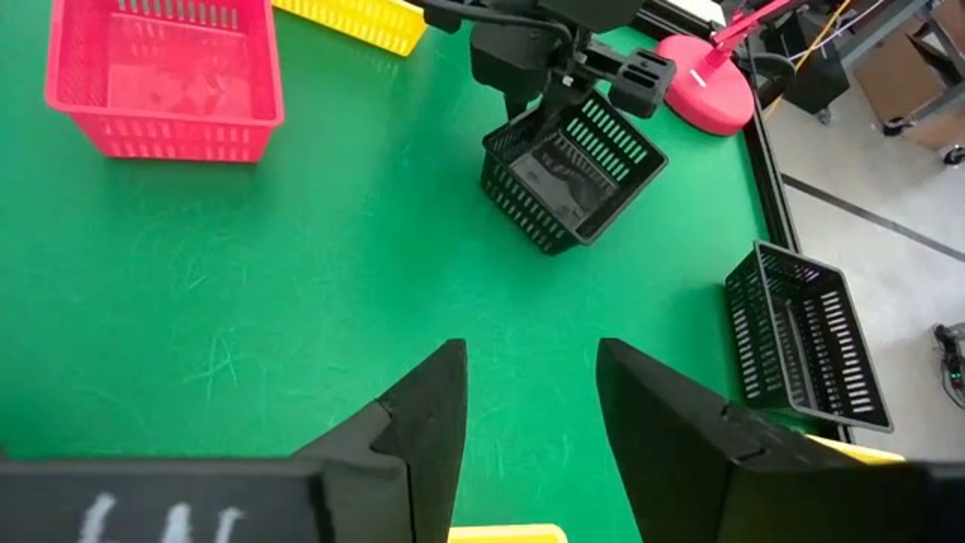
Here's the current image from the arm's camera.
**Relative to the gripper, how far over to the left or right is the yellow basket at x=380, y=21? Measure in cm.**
In the left-right direction, the yellow basket at x=380, y=21 is displaced from the claw by 9.9 centimeters to the left.

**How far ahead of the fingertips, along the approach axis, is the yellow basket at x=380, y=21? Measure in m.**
Ignoring sideways offset, the yellow basket at x=380, y=21 is ahead of the fingertips along the approach axis by 0.357 meters.

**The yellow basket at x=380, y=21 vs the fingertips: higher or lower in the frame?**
The yellow basket at x=380, y=21 is higher in the frame.

